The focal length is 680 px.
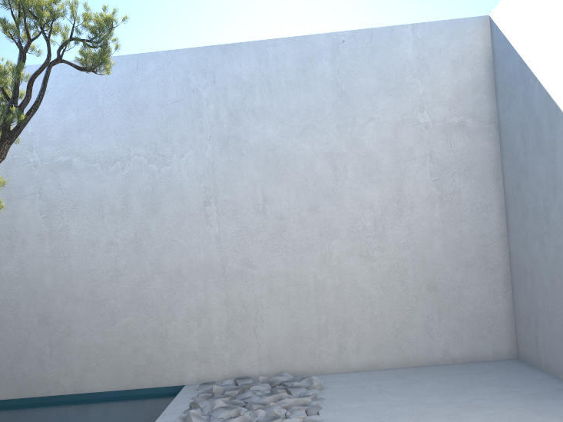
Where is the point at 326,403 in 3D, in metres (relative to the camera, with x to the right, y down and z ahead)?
(0.29, 1.26, 4.36)

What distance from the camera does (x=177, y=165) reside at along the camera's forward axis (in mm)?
5603

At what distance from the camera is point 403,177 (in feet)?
18.3

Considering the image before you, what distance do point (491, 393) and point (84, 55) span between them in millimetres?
3132

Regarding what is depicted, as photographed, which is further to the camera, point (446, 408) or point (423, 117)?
point (423, 117)

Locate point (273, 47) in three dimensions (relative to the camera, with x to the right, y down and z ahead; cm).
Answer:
(-7, -132, 566)

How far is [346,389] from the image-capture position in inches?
188

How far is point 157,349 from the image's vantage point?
550cm

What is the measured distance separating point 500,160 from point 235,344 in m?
2.59

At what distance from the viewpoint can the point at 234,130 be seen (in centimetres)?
561

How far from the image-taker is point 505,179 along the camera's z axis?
18.0ft

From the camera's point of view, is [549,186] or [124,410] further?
[124,410]

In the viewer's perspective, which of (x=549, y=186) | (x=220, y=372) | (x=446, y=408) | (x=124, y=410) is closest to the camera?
(x=446, y=408)

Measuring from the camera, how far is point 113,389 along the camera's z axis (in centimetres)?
549

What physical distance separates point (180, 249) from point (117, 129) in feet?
3.69

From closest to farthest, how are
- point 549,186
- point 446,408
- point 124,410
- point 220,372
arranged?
point 446,408
point 549,186
point 124,410
point 220,372

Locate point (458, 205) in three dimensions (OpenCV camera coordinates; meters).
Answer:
(1.42, -0.04, 5.55)

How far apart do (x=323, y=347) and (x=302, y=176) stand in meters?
1.40

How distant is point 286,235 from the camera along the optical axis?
5551 millimetres

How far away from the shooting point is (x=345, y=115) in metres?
5.61

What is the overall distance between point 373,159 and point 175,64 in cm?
179

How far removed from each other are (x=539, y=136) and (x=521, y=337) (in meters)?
1.62
